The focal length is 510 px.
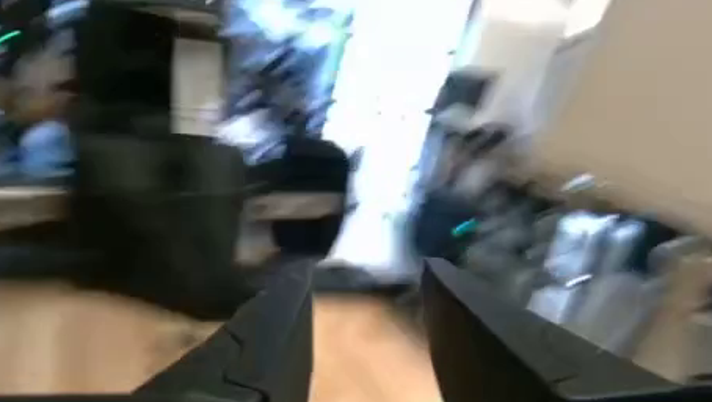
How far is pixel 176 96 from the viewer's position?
0.711ft

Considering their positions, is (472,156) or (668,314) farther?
(472,156)

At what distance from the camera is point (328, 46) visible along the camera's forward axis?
4.491 metres

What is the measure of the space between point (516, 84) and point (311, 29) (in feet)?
5.845

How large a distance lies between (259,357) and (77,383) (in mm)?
410

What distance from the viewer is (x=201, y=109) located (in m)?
0.218

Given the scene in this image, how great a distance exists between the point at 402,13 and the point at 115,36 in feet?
14.919

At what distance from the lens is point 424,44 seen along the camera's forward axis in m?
4.476

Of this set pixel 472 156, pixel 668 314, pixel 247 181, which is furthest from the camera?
pixel 472 156

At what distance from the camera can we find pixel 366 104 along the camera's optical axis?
462.1cm

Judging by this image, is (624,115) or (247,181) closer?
(247,181)

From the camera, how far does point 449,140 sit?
4171 mm

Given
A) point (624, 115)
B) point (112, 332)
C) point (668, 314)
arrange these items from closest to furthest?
point (624, 115)
point (668, 314)
point (112, 332)

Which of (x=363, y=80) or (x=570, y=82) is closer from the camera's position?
(x=570, y=82)

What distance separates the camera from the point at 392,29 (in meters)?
4.488

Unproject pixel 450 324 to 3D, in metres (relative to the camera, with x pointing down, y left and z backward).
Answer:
(0.021, -0.016, -0.089)

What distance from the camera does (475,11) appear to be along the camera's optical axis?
4189mm

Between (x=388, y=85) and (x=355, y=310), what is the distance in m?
4.070

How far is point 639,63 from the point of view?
28.5 cm

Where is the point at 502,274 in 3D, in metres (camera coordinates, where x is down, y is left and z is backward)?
(0.508, -1.018, -3.632)

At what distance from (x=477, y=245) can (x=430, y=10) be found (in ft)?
6.933

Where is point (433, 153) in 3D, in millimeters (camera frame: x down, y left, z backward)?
(-394, -630, -4240)

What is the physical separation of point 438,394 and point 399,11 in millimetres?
4337
